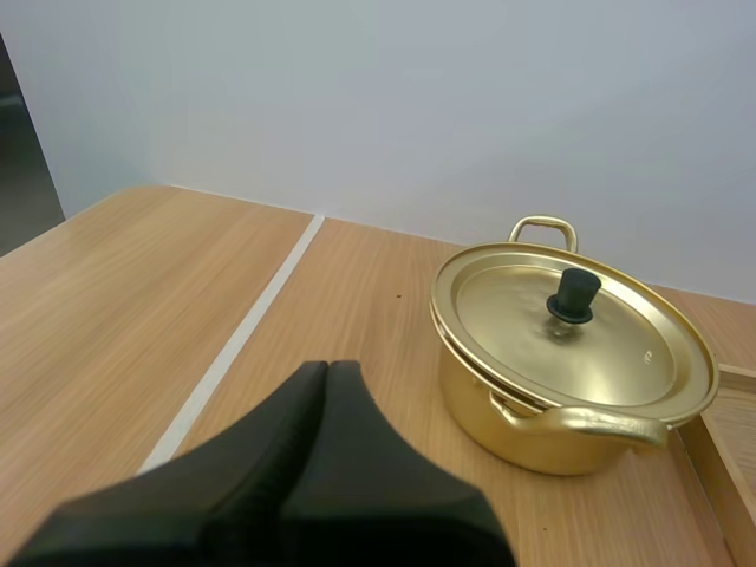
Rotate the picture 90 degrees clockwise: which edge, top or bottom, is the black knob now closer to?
Bottom.

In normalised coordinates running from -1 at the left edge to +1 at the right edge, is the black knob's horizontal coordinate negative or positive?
Positive.

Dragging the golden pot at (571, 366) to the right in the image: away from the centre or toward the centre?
Away from the centre.

